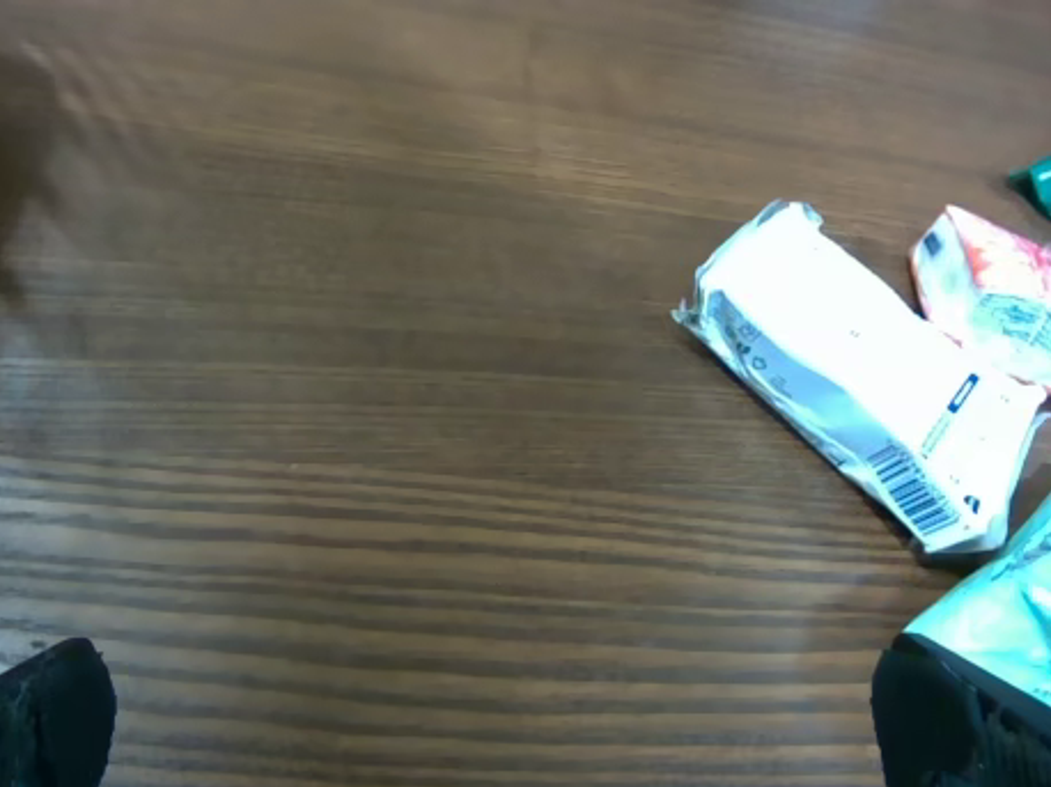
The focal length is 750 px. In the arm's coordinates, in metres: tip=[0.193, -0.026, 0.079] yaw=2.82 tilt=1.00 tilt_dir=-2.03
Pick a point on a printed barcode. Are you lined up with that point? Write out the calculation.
Printed barcode: at (916, 496)
Going straight down, the gripper lands at: (404, 755)
Error right in the picture: about 0.152 m
Error up in the picture: about 0.076 m
Picture right, in the arm's axes = (cos(yaw), sin(yaw)) = (cos(2.82), sin(2.82)) = (-0.949, 0.316)
Picture up, in the arm's axes = (-sin(yaw), cos(yaw)) = (-0.316, -0.949)
Move = error right * picture right + error up * picture up = 0.152 * (-0.949, 0.316) + 0.076 * (-0.316, -0.949) = (-0.168, -0.024) m
Target = tip + move = (0.193, -0.026) + (-0.168, -0.024) = (0.025, -0.050) m
Length of the move = sqrt((-0.168)^2 + (-0.024)^2) = 0.170 m
Lined up (within 0.02 m)? 0.170 >= 0.02, so no
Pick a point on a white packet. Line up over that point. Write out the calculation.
White packet: at (900, 404)
Going straight down, the gripper lands at: (404, 755)
Error right in the picture: about 0.148 m
Error up in the picture: about 0.103 m
Picture right, in the arm's axes = (cos(yaw), sin(yaw)) = (cos(2.82), sin(2.82)) = (-0.949, 0.316)
Picture up, in the arm's axes = (-sin(yaw), cos(yaw)) = (-0.316, -0.949)
Move = error right * picture right + error up * picture up = 0.148 * (-0.949, 0.316) + 0.103 * (-0.316, -0.949) = (-0.173, -0.051) m
Target = tip + move = (0.193, -0.026) + (-0.173, -0.051) = (0.020, -0.077) m
Length of the move = sqrt((-0.173)^2 + (-0.051)^2) = 0.180 m
Lined up already (within 0.02 m)? 0.180 >= 0.02, so no
